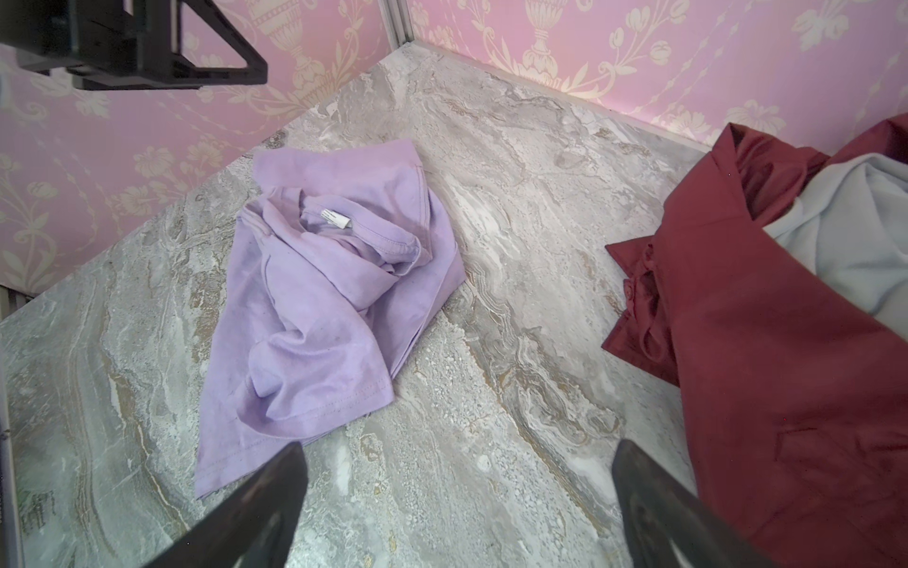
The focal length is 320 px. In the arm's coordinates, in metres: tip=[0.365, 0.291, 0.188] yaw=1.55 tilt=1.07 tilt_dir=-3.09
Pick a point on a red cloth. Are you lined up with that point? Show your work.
Red cloth: pixel (790, 369)
Spot straight below the gripper: (485, 486)
Error right in the image ≈ 0.171 m
Error up in the image ≈ 0.044 m
Image right, in the arm's axes = (cos(yaw), sin(yaw)) = (cos(1.55), sin(1.55)) = (0.021, 1.000)
Image up, in the arm's axes = (-sin(yaw), cos(yaw)) = (-1.000, 0.021)
Move = error right * image right + error up * image up = 0.171 * (0.021, 1.000) + 0.044 * (-1.000, 0.021) = (-0.040, 0.172) m
Target = tip + move = (0.365, 0.291) + (-0.040, 0.172) = (0.325, 0.463) m
Length of the move = sqrt((-0.040)^2 + 0.172^2) = 0.177 m
Lined up (within 0.02 m)? 0.177 >= 0.02, so no
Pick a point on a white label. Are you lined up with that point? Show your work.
White label: pixel (342, 221)
Spot straight below the gripper: (485, 486)
Error right in the image ≈ -0.126 m
Error up in the image ≈ 0.210 m
Image right, in the arm's axes = (cos(yaw), sin(yaw)) = (cos(1.55), sin(1.55)) = (0.021, 1.000)
Image up, in the arm's axes = (-sin(yaw), cos(yaw)) = (-1.000, 0.021)
Move = error right * image right + error up * image up = -0.126 * (0.021, 1.000) + 0.210 * (-1.000, 0.021) = (-0.213, -0.122) m
Target = tip + move = (0.365, 0.291) + (-0.213, -0.122) = (0.152, 0.169) m
Length of the move = sqrt((-0.213)^2 + (-0.122)^2) = 0.245 m
Lined up (within 0.02 m)? 0.245 >= 0.02, so no
